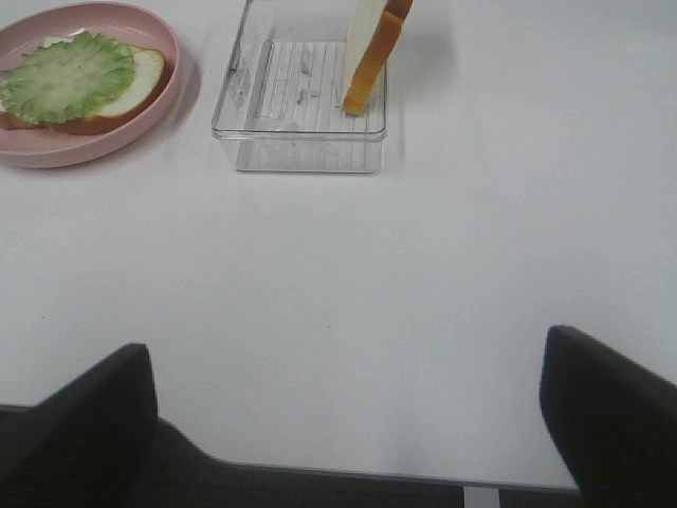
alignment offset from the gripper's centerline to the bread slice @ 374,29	3.3 cm to the right; 7.4 cm up
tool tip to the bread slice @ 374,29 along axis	31.4 cm
